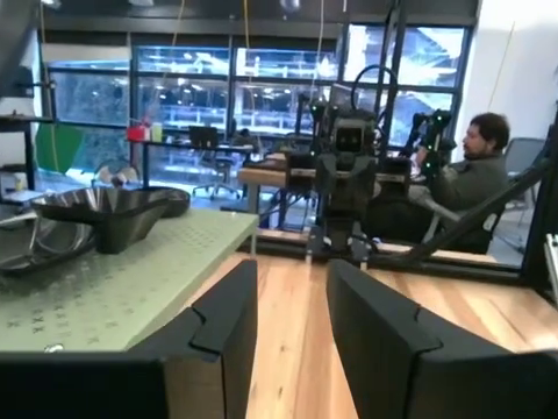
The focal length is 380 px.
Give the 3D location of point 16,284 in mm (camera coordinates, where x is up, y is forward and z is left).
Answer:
(-44, 210, 153)

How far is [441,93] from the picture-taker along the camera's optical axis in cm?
407.2

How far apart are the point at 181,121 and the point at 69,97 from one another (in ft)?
5.07

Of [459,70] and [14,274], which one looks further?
[459,70]

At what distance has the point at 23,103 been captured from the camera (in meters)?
4.43

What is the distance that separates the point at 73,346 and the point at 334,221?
61.3cm

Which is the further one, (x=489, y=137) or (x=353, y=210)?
(x=489, y=137)

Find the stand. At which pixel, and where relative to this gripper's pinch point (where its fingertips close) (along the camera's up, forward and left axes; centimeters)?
[119, 296], offset (-3.5, 12.3, 10.6)

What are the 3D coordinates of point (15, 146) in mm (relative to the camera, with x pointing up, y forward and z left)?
(752, 4281, 3120)

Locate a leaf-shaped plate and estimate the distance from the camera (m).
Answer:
(33, 247), 0.268 m

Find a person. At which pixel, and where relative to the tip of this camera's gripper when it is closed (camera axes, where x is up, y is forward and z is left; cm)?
[473,163], offset (27.9, 205.9, -109.0)

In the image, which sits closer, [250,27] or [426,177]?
[426,177]

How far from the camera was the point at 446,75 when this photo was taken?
13.246 ft

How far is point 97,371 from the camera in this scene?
0.03 m

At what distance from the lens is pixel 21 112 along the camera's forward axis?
14.437 ft

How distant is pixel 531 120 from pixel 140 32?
14.480 ft

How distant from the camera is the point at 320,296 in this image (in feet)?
2.00

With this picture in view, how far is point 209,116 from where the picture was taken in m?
4.60

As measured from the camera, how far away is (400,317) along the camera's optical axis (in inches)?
2.81

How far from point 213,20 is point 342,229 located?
14.339ft
